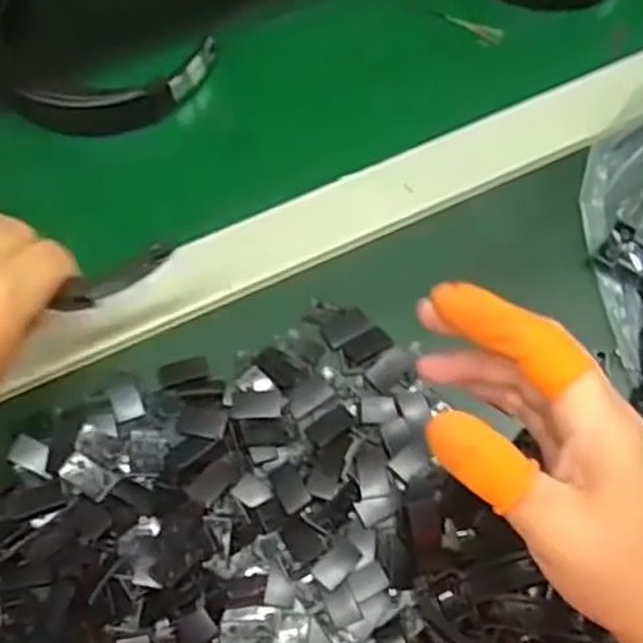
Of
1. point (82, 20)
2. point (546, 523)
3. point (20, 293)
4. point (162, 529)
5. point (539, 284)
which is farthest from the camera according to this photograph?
point (82, 20)

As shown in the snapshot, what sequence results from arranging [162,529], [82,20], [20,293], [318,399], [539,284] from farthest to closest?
[82,20], [539,284], [318,399], [162,529], [20,293]

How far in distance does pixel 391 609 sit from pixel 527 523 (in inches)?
5.22

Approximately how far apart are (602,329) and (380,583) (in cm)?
19.5

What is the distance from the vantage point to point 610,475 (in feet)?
0.834

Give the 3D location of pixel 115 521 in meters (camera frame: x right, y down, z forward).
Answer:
(-0.104, 0.101, 0.368)

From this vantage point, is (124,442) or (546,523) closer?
(546,523)

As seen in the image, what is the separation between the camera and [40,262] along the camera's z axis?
35.0 cm

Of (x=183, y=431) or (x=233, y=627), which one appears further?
(x=183, y=431)

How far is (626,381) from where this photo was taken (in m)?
0.415

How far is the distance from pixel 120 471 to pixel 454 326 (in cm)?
20.1

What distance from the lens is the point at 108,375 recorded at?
0.413 metres

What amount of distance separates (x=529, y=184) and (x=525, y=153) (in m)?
0.019

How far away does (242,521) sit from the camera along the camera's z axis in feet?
1.207

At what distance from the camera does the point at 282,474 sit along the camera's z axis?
15.05 inches

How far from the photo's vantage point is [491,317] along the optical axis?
276 millimetres

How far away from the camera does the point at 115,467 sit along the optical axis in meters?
0.386

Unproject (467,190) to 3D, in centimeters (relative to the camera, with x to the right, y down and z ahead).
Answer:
(8.7, -7.6, 46.5)

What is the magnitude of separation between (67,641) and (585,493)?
24.6 centimetres

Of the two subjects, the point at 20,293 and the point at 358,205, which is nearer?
the point at 20,293

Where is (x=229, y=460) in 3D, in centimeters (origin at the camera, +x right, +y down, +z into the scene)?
(-4.8, 7.4, 38.8)

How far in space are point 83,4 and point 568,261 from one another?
0.451m

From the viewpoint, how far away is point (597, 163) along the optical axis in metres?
0.465
